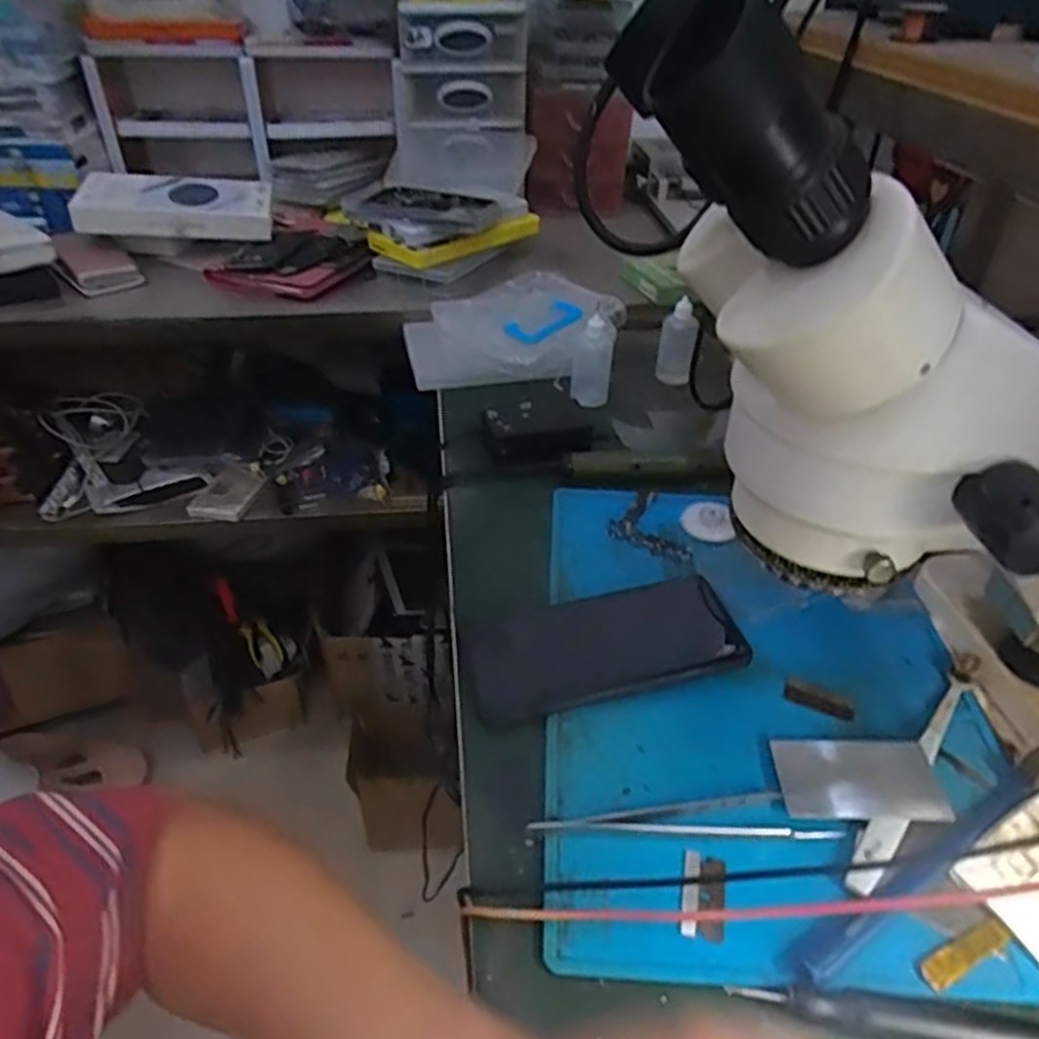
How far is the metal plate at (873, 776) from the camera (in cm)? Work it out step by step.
Edges: (777, 780), (937, 781)
True size across the line of sight ≈ 8.4 cm
Size in pixels = √((937 − 777)² + (781 − 780)²) = 160 px
Focal length ≈ 740 px
Depth = focal length × true size / size in pixels = 740 × 8.4 / 160 = 38.9 cm
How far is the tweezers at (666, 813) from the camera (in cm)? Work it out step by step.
Edges: (530, 823), (844, 829)
True size across the line of sight ≈ 15.9 cm
Size in pixels = √((844 − 530)² + (829 − 823)²) = 314 px
Depth = focal length × true size / size in pixels = 740 × 15.9 / 314 = 37.5 cm
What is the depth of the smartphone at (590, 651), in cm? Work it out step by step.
Edges: (467, 682), (728, 613)
True size across the line of sight ≈ 16.7 cm
Size in pixels = √((728 − 467)² + (682 − 613)²) = 270 px
Depth = focal length × true size / size in pixels = 740 × 16.7 / 270 = 45.8 cm
